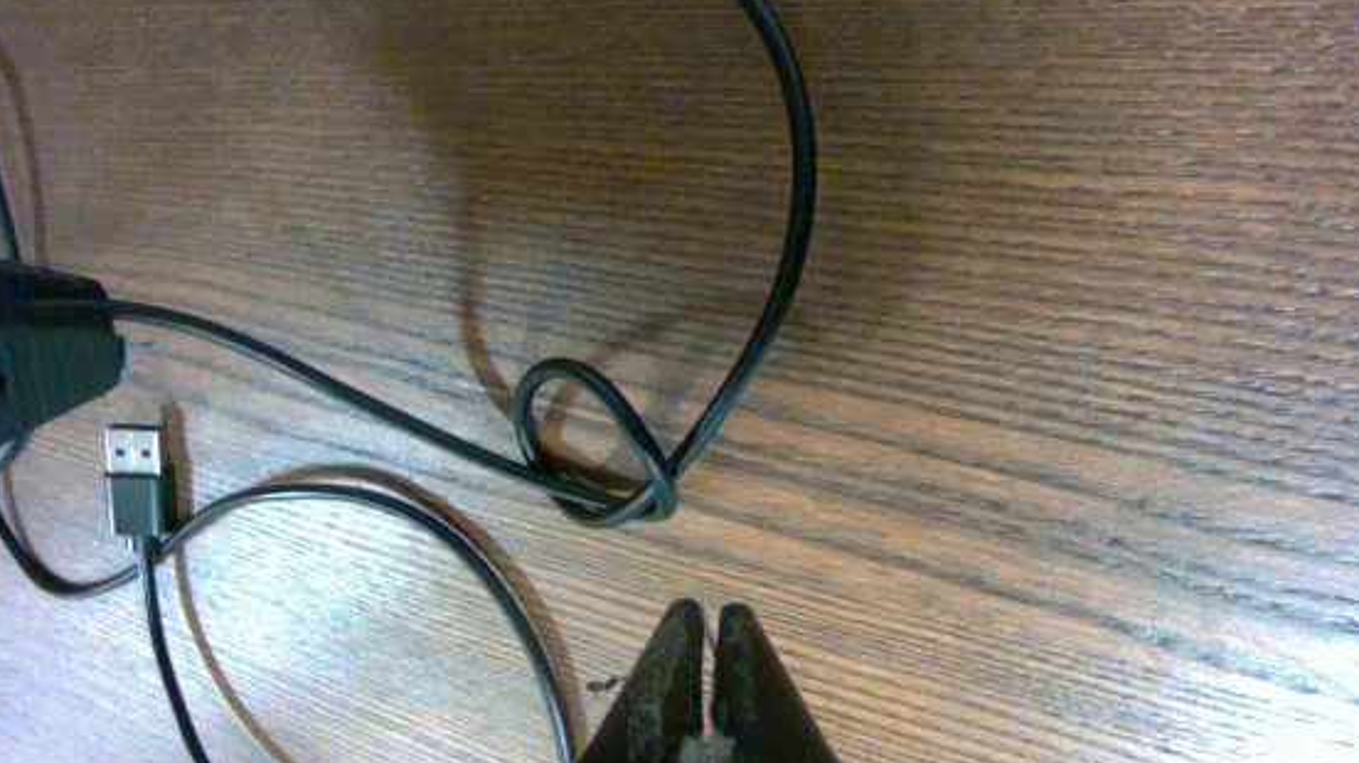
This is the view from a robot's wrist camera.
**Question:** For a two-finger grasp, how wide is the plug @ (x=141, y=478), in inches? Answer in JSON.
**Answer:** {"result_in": 0.7}

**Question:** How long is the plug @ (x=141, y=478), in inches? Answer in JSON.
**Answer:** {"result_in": 1.2}

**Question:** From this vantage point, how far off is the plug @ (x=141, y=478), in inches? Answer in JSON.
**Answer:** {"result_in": 8.1}

